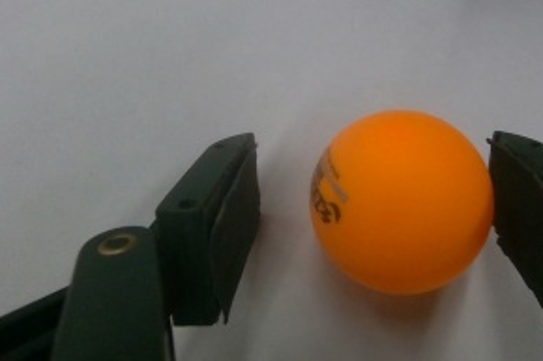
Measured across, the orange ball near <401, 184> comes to 0.033 m.
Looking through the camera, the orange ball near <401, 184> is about 0.068 m away.
